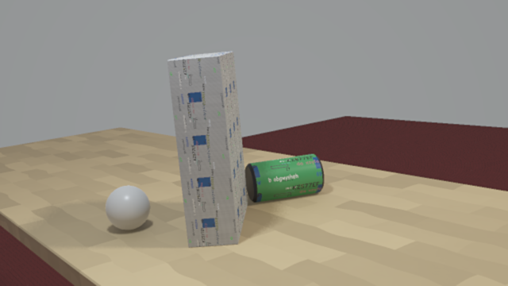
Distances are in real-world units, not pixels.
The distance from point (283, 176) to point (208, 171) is 9 in.
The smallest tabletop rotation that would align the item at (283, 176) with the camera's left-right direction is 15°.
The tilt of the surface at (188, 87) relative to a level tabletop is 90°.
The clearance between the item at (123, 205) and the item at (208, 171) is 3 in.
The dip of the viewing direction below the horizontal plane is 10°.
